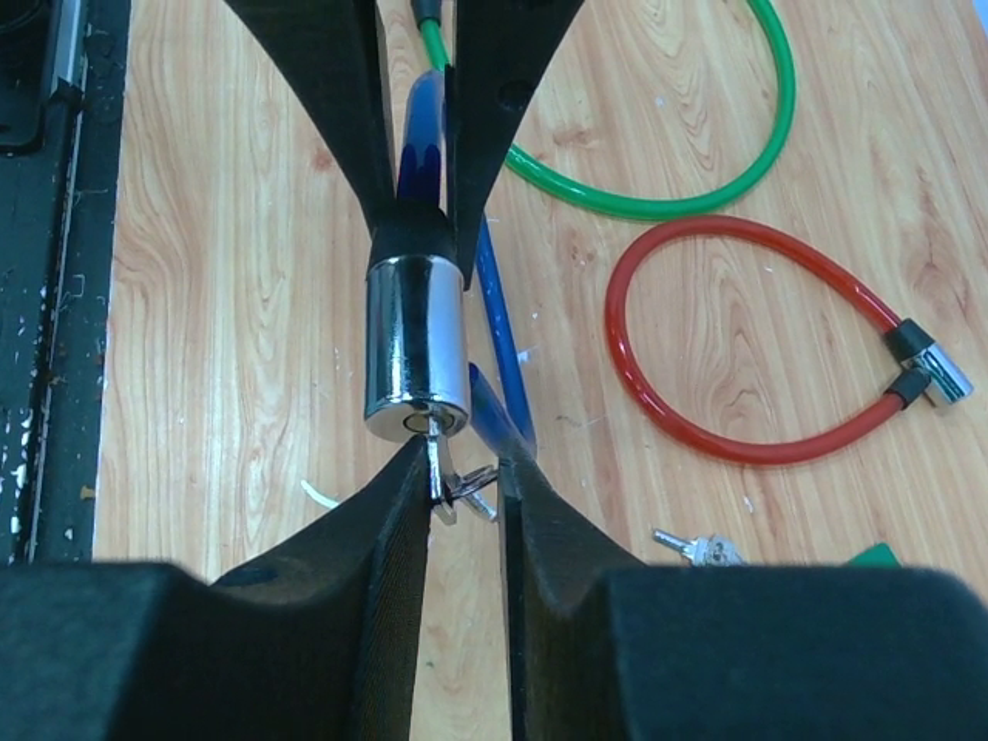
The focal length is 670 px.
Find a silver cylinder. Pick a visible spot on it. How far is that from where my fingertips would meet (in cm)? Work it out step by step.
Where the fingertips would meet: pixel (467, 454), depth ~ 14.9 cm
Silver cylinder: pixel (416, 358), depth ~ 14.5 cm
Forward = object depth - fingertip depth = 14.5 - 14.9 = -0.4 cm
Right of the fingertips ~ -1.1 cm
Down from the fingertips ~ -2.1 cm
Distance = sqrt(forward**2 + right**2 + down**2) = sqrt((-0.4)**2 + (-1.1)**2 + (-2.1)**2) = 2.4 cm
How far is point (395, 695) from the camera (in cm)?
9.5
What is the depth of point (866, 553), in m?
0.40
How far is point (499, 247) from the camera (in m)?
0.42
